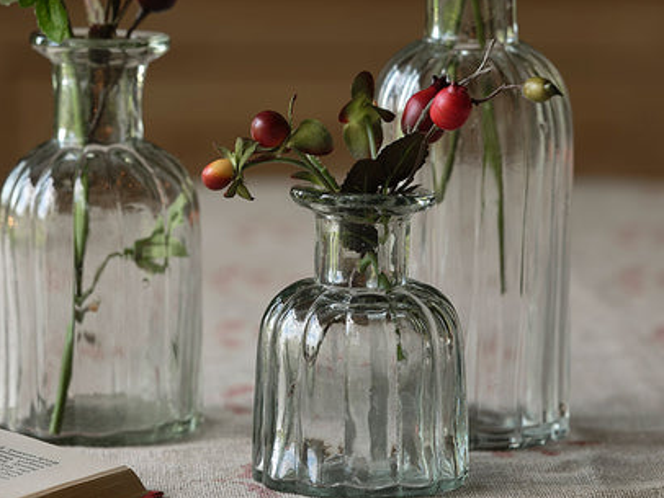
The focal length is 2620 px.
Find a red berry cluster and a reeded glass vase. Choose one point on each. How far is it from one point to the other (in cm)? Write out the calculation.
Red berry cluster: pixel (362, 136), depth ~ 88.8 cm
Reeded glass vase: pixel (496, 186), depth ~ 95.6 cm
Difference across the image ~ 5.6 cm
Depth difference = 95.6 - 88.8 = 6.8 cm
Straight-line distance = sqrt(difference across the image**2 + depth difference**2) = sqrt(5.6**2 + 6.8**2) = 8.8 cm
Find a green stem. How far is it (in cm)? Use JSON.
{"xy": [493, 149], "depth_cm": 95.5}
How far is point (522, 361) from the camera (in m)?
0.96
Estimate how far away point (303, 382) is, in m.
0.88
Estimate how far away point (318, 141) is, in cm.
87.7
